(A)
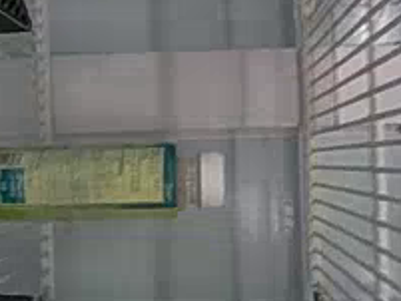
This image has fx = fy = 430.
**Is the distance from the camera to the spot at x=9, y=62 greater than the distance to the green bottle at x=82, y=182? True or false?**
True

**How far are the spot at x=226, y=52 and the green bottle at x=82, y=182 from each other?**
23.5 centimeters

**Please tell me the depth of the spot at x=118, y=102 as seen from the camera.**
46.3 centimeters

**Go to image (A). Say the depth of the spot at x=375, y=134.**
28.5 centimeters

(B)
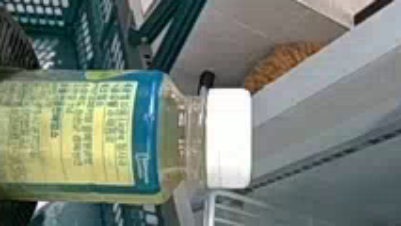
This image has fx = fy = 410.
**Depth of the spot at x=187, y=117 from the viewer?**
16.2 centimeters

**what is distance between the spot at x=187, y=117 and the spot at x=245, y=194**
39.4 centimeters

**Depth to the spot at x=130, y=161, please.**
14.9 centimeters

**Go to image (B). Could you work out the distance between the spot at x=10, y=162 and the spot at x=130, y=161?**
4.8 centimeters

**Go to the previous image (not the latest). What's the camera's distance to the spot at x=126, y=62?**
46.4 centimeters

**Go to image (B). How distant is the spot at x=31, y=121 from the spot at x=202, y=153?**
6.7 centimeters

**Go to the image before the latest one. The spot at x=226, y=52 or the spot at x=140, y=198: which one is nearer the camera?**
The spot at x=140, y=198

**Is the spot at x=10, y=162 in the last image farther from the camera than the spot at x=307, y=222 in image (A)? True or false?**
False

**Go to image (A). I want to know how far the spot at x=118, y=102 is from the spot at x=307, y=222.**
23.7 centimeters

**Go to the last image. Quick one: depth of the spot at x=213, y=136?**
15.5 centimeters

